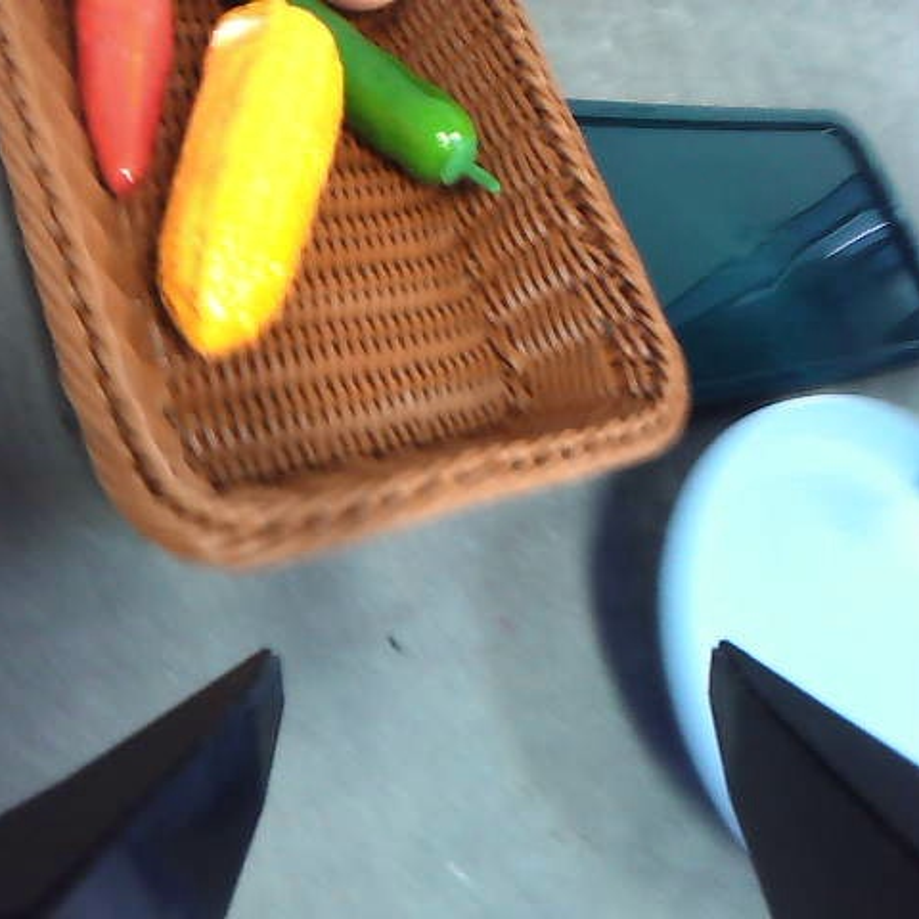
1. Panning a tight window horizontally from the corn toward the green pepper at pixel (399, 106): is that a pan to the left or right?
right
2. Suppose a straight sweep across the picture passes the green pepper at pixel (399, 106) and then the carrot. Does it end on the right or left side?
left
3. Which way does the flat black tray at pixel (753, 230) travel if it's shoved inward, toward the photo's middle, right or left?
left
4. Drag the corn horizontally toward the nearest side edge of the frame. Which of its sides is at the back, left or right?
right
